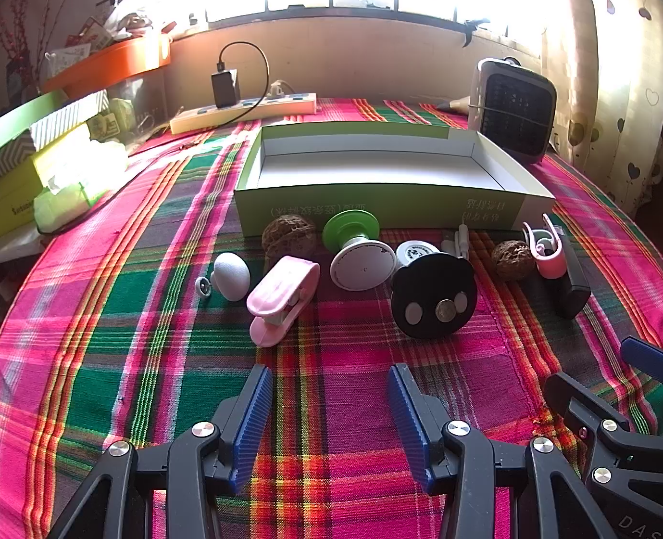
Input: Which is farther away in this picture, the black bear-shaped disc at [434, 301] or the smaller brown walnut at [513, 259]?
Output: the smaller brown walnut
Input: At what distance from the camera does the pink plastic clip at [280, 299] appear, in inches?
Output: 4.9 in
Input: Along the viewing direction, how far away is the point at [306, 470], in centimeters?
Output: 9.4 cm
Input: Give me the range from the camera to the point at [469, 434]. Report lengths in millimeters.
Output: 68 mm
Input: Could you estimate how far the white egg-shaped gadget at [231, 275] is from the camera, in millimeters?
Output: 142 mm
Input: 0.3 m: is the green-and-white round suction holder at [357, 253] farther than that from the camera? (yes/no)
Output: no
